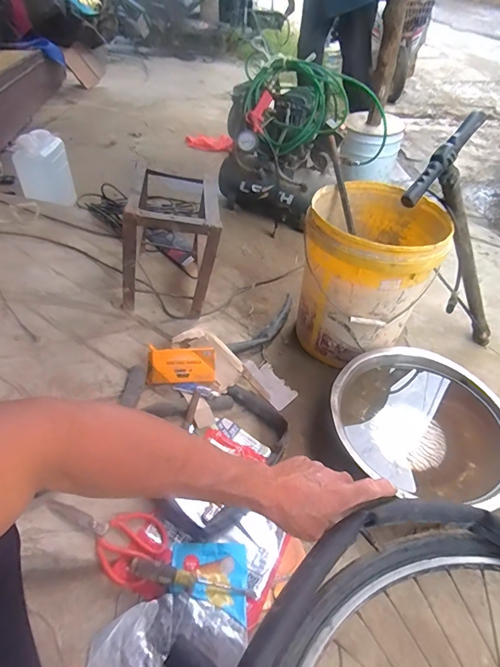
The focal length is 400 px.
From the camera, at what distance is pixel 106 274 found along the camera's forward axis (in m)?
1.127

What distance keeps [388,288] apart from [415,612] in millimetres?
574

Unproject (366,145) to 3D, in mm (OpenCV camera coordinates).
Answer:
(550, -889, 1899)

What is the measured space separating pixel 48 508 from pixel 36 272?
63.0cm

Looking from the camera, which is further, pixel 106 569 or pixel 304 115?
pixel 304 115

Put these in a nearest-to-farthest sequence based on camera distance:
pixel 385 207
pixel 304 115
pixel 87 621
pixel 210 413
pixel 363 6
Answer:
pixel 87 621 < pixel 210 413 < pixel 385 207 < pixel 304 115 < pixel 363 6

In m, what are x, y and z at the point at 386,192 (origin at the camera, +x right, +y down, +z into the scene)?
(0.338, -0.351, 0.997)

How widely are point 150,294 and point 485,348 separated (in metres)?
0.964

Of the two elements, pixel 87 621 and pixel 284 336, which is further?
pixel 284 336

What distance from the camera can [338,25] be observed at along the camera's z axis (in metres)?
2.221

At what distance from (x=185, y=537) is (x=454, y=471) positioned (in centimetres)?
54.7

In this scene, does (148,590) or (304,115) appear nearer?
(148,590)

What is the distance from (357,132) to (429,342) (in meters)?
1.242

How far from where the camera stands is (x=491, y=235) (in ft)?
6.225

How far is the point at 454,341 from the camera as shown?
3.820ft

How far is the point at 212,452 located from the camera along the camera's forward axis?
395 mm

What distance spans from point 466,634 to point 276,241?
1190 millimetres

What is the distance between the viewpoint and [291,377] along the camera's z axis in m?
0.983

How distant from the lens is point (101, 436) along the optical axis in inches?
12.78

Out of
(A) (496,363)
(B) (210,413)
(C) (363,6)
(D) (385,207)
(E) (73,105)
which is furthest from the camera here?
(E) (73,105)

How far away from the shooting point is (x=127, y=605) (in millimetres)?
603

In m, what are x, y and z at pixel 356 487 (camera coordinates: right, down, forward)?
(0.123, 0.178, 0.463)

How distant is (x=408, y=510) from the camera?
18.80 inches
